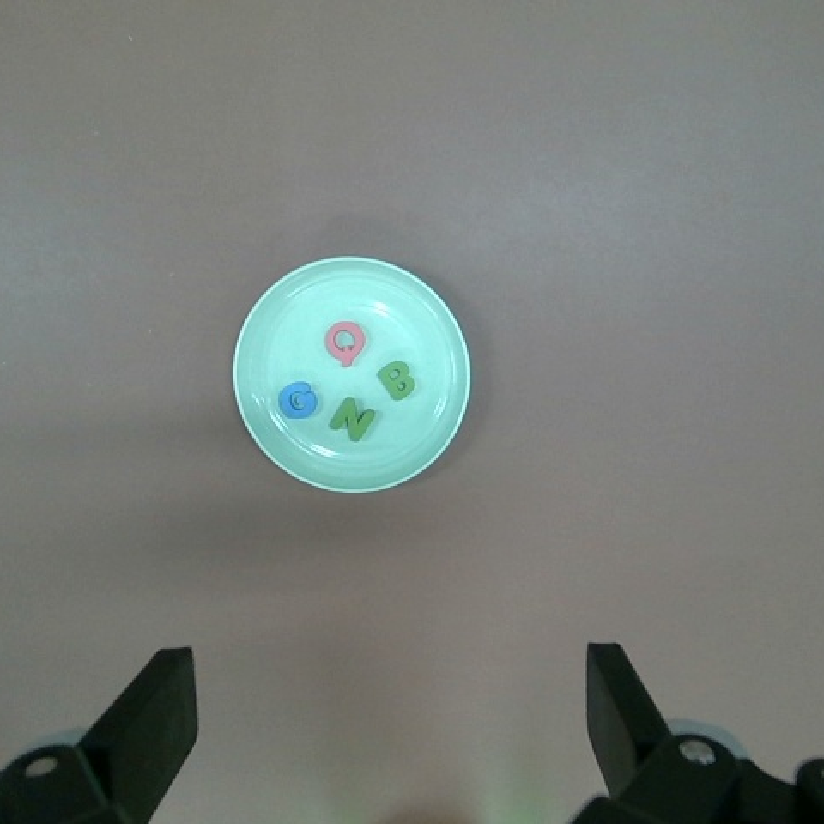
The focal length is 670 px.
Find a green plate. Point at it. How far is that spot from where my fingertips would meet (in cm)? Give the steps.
Where the fingertips would meet: at (391, 656), depth ≈ 16.4 cm
Green plate: at (352, 356), depth ≈ 57.4 cm
Ahead = object depth - fingertip depth = 57.4 - 16.4 = 41.0 cm
Right of the fingertips ≈ -6.0 cm
Down from the fingertips ≈ -11.0 cm
Total distance = sqrt(ahead^2 + right^2 + down^2) = sqrt(41.0^2 + (-6.0)^2 + (-11.0)^2) = 42.9 cm
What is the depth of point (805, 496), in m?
0.595
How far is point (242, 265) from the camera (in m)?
0.567
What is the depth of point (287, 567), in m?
0.612
